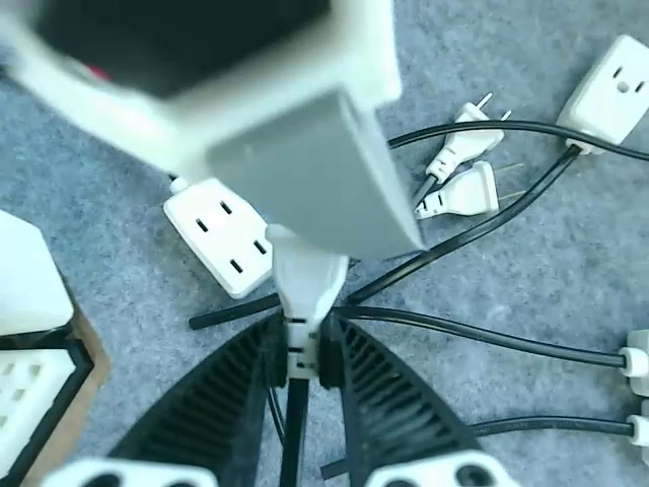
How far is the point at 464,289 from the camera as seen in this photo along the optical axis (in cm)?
20.3

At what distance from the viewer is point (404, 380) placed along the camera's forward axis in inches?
3.91

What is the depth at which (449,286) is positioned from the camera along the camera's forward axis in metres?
0.203

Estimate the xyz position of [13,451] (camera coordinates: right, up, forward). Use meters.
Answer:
(-0.115, -0.074, 0.161)

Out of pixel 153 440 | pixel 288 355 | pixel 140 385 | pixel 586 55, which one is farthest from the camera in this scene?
pixel 586 55

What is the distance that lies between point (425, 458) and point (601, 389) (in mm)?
156

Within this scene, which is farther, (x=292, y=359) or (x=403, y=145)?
(x=403, y=145)

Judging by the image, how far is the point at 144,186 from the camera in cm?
20.4

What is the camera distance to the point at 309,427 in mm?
186

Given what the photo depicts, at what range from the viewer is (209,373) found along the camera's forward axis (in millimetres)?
100

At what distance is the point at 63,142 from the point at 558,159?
0.229 m

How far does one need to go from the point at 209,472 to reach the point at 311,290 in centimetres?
4.7

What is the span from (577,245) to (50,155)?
242 mm

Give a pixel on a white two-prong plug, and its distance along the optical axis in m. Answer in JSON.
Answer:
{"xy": [305, 283], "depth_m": 0.112}

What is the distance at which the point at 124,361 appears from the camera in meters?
0.186

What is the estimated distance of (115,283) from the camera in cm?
19.3

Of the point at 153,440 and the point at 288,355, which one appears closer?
the point at 153,440

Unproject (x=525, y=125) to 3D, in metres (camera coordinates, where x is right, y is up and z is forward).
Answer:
(0.089, 0.055, 0.214)
